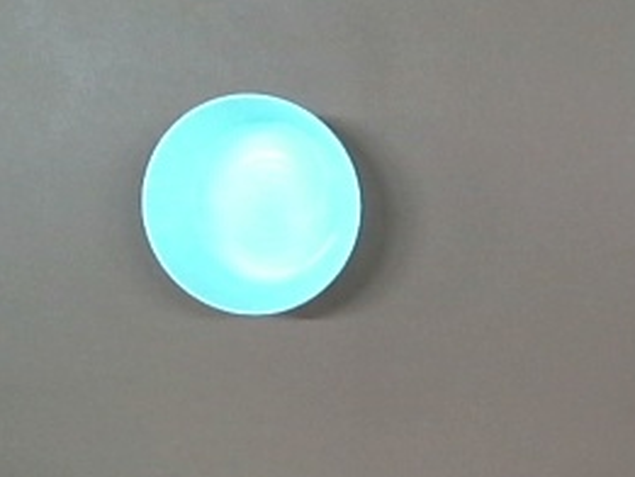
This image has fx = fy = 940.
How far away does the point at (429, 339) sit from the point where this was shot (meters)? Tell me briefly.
The point at (429, 339) has a depth from the camera of 0.557 m.
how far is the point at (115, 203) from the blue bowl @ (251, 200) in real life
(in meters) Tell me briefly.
The blue bowl @ (251, 200) and the point at (115, 203) sit about 0.081 m from each other.
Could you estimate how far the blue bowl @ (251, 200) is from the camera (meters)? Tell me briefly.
From the viewpoint of this photo, the blue bowl @ (251, 200) is 0.568 m away.
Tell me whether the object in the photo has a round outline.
Yes, it's round.
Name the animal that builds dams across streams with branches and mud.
The beaver
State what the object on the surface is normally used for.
Holding food
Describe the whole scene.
A single light turquoise bowl sits on a plain grey-brown surface, seen from above. Its middle looks bright and nearly white, and a soft shadow falls to its right. Nothing else is on the surface.
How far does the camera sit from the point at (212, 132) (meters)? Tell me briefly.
The z-distance from the camera to the point at (212, 132) is 0.552 m.
